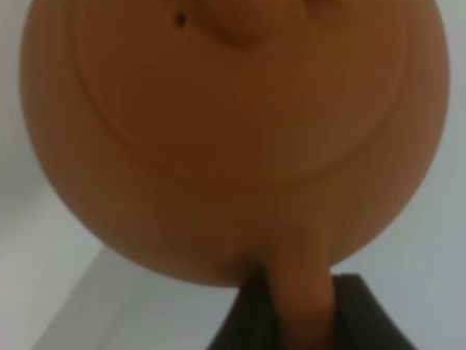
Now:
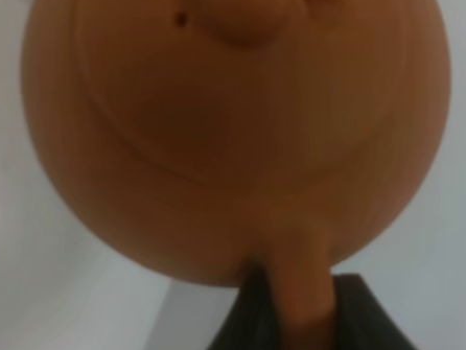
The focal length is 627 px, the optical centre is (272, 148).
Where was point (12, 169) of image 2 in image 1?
out of view
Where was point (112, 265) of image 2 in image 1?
[49, 224]
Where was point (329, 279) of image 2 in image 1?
on the gripper
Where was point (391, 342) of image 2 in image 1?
on the gripper
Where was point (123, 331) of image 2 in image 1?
[43, 293]
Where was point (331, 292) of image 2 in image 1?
on the gripper
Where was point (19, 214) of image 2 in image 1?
out of view
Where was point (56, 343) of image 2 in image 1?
out of view
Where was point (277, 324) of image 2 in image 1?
on the gripper
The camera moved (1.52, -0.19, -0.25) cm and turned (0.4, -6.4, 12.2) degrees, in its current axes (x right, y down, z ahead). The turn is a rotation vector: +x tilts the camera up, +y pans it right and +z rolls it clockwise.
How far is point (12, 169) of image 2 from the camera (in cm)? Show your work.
Match in image 1: out of view, so can't triangulate
Estimated depth ≈ 20.8 cm
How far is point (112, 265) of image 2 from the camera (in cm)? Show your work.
Match in image 1: (49, 224)
Lens distortion: small
Without the rotation = (49, 224) rotated by (-0.4, 6.4, -12.2) degrees = (145, 263)
Parallax in x = 145 - 112 = 33 px
Pixels from centre = 145 - 272 = -127 px
Depth = (focal length × move right - pixels from centre × move ahead) / parallax = (627 × 1.52 - (-127) × (-0.25)) / 33 = (953.04 - 31.75) / 33 = 921.29 / 33 = 27.9 cm
